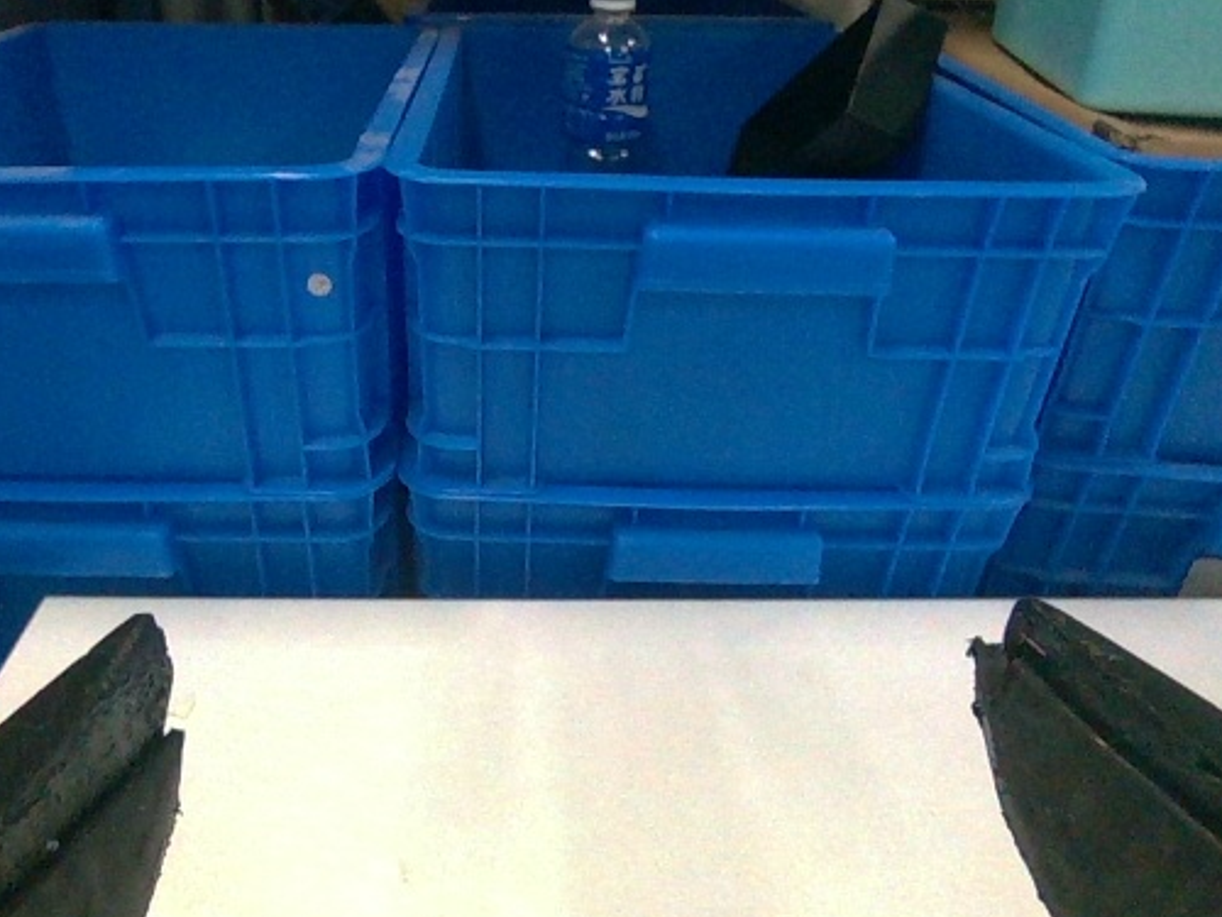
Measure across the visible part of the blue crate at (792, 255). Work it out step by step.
True size ~ 29.6 cm
Edge pixels: (406, 254), (1100, 257)
Size in the image = sqrt((1100 - 406)**2 + (257 - 254)**2) = 694 px
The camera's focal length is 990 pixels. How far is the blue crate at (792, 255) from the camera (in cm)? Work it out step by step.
Distance from the camera = focal length * true size / size in the image = 990 * 29.6 / 694 = 42.2 cm
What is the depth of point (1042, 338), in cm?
44.1
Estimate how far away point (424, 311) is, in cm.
43.7
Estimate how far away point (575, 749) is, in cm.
41.1
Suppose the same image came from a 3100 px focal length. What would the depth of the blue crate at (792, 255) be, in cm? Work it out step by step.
Distance from the camera = focal length * true size / size in the image = 3100 * 29.6 / 694 = 132.2 cm
